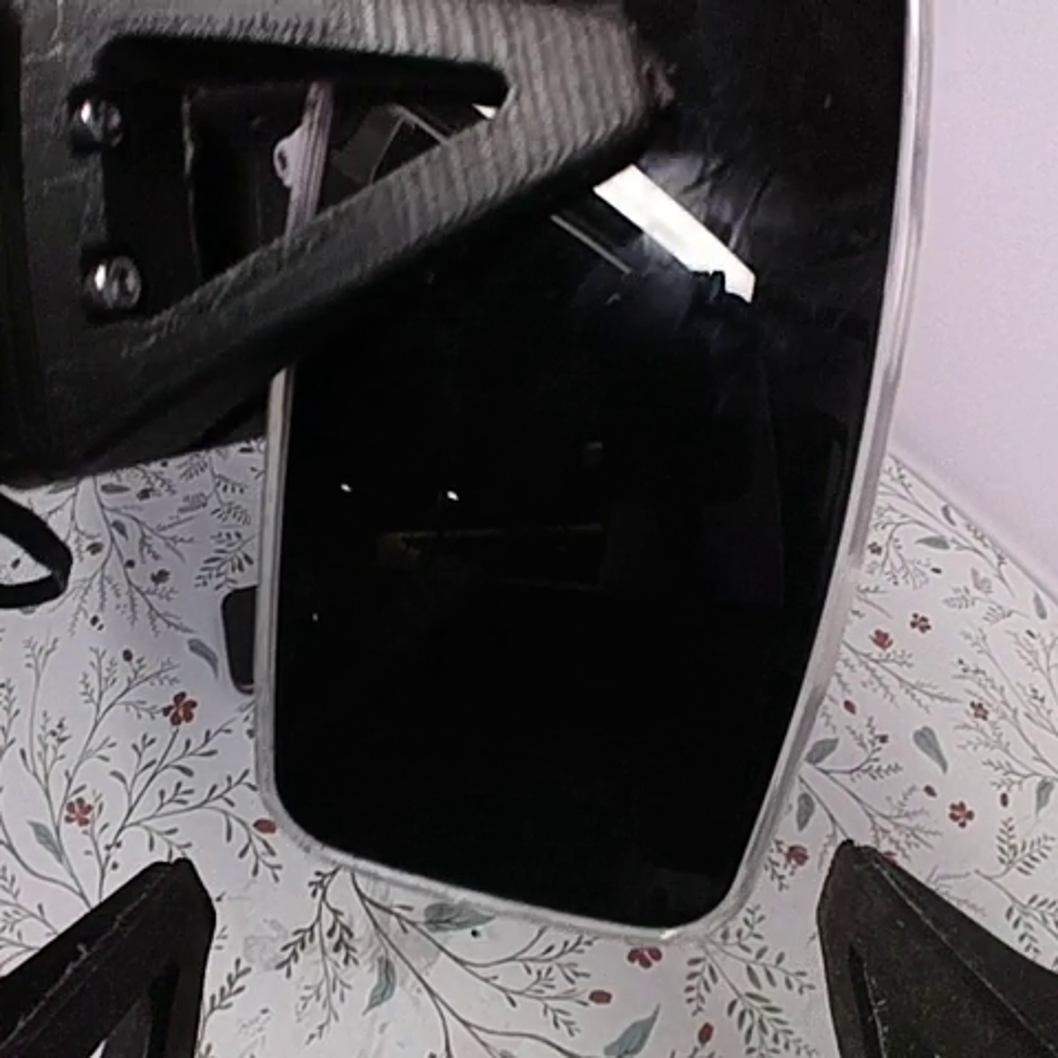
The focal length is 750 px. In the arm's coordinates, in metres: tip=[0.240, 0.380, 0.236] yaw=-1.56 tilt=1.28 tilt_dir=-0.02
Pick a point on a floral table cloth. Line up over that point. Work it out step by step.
Floral table cloth: pixel (986, 748)
Spot straight below the gripper: (511, 908)
Error right in the image ≈ 0.310 m
Error up in the image ≈ 0.150 m
Image right, in the arm's axes = (cos(yaw), sin(yaw)) = (cos(-1.56), sin(-1.56)) = (0.011, -1.000)
Image up, in the arm's axes = (-sin(yaw), cos(yaw)) = (1.000, 0.011)
Move = error right × image right + error up × image up = 0.310 × (0.011, -1.000) + 0.150 × (1.000, 0.011) = (0.153, -0.308) m
Goal = tip + move = (0.240, 0.380) + (0.153, -0.308) = (0.393, 0.072) m
Length of the move = √(0.153² + (-0.308)²) = 0.344 m
Lined up to begin with (within 0.02 m)? 0.344 ≥ 0.02, so no
